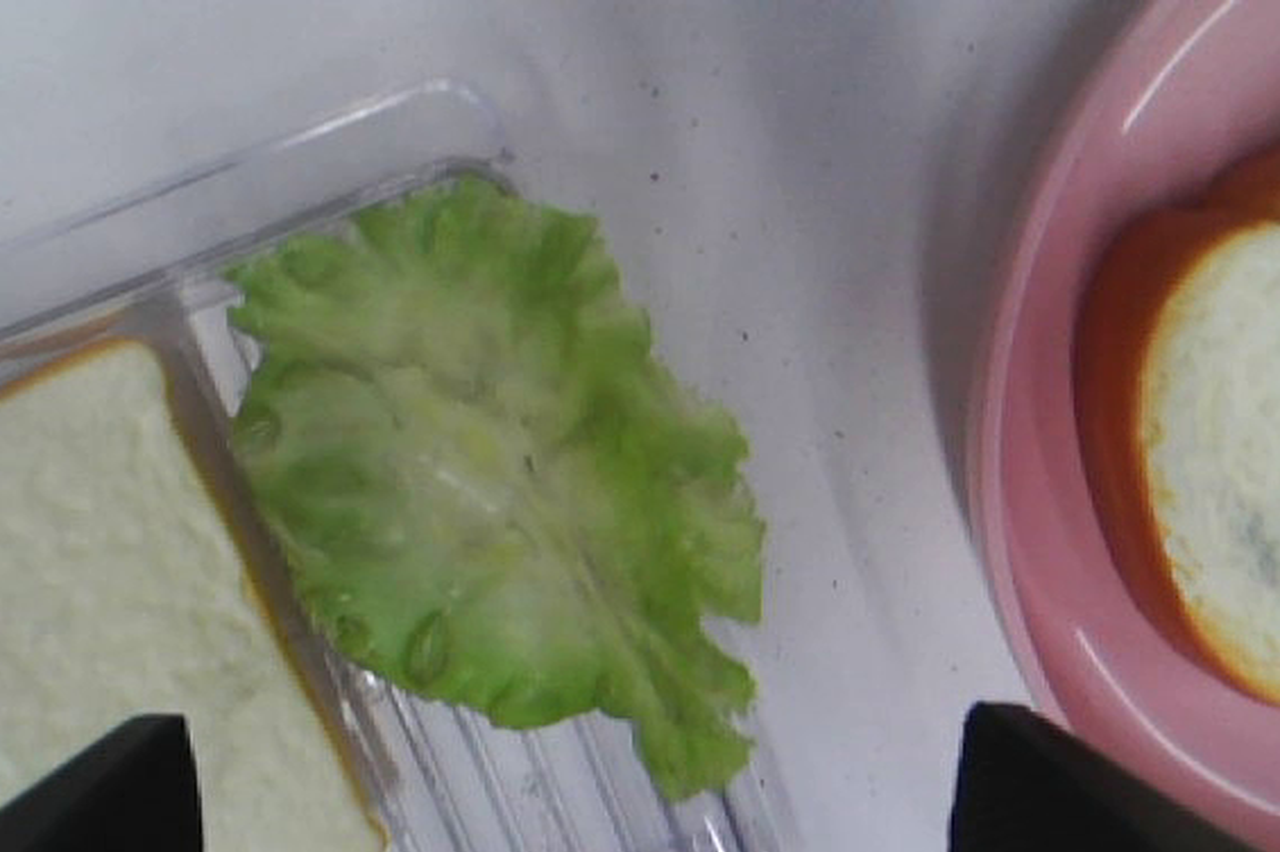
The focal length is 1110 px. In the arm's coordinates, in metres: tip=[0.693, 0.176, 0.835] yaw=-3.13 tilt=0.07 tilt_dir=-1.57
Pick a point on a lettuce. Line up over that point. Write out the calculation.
Lettuce: pixel (510, 515)
Where the gripper would land: (565, 548)
Error right in the image ≈ -0.010 m
Error up in the image ≈ 0.005 m
Image right, in the arm's axes = (cos(yaw), sin(yaw)) = (cos(-3.13), sin(-3.13)) = (-1.000, -0.012)
Image up, in the arm's axes = (-sin(yaw), cos(yaw)) = (0.012, -1.000)
Move = error right × image right + error up × image up = -0.010 × (-1.000, -0.012) + 0.005 × (0.012, -1.000) = (0.010, -0.005) m
Target = tip + move = (0.693, 0.176) + (0.010, -0.005) = (0.703, 0.171) m
Length of the move = √(0.010² + (-0.005)²) = 0.011 m
Lined up before moving (within 0.02 m)? 0.011 < 0.02, so yes
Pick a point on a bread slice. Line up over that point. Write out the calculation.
Bread slice: pixel (50, 583)
Where the gripper would land: (565, 548)
Error right in the image ≈ -0.081 m
Error up in the image ≈ 0.000 m
Image right, in the arm's axes = (cos(yaw), sin(yaw)) = (cos(-3.13), sin(-3.13)) = (-1.000, -0.012)
Image up, in the arm's axes = (-sin(yaw), cos(yaw)) = (0.012, -1.000)
Move = error right × image right + error up × image up = -0.081 × (-1.000, -0.012) + 0.000 × (0.012, -1.000) = (0.081, 0.001) m
Target = tip + move = (0.693, 0.176) + (0.081, 0.001) = (0.774, 0.177) m
Length of the move = √(0.081² + 0.001²) = 0.081 m
Lined up before moving (within 0.02 m)? 0.081 ≥ 0.02, so no
